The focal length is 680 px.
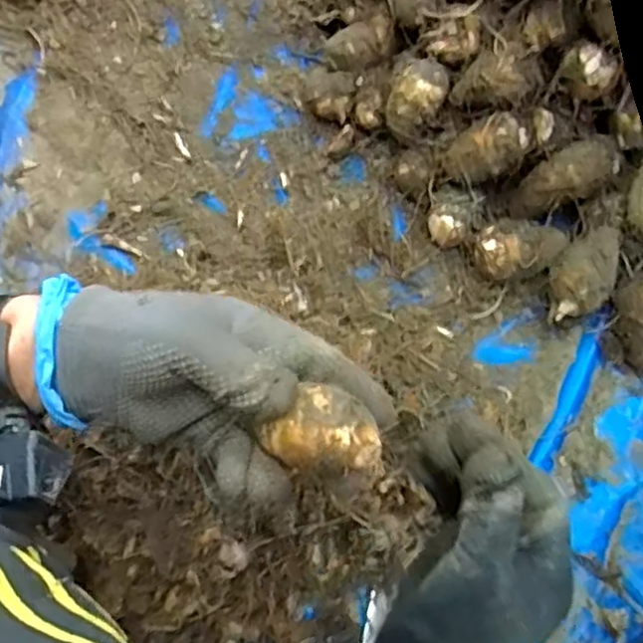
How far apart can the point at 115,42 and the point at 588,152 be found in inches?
15.98

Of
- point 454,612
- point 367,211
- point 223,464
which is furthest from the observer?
point 367,211

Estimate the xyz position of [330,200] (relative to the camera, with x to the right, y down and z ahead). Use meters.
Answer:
(0.007, -0.096, 0.536)

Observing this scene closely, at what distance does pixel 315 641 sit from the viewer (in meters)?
0.42

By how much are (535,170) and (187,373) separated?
0.34m

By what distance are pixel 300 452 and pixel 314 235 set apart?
26.3 centimetres

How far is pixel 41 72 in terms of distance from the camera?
1.883 ft

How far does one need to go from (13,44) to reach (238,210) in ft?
0.85

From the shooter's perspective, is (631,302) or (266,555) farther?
(631,302)

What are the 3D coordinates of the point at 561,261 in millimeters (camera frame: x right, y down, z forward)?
(176, -44, 495)

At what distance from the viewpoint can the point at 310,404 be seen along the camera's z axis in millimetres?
286

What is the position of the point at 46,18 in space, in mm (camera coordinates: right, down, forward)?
(-239, -264, 588)

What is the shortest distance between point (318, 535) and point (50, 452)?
0.616ft

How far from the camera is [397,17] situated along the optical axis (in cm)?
51.0

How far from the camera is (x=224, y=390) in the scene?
0.937 ft

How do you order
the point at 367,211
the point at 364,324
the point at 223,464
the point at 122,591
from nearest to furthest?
the point at 223,464 < the point at 122,591 < the point at 364,324 < the point at 367,211

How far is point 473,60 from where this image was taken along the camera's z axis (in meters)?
0.49

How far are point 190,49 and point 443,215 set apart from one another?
10.61 inches

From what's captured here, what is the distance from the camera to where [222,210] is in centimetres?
53.2

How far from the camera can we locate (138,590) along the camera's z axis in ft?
1.32

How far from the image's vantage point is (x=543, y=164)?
50.7 cm

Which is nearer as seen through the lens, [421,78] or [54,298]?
[54,298]

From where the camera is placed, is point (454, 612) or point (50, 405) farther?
point (50, 405)
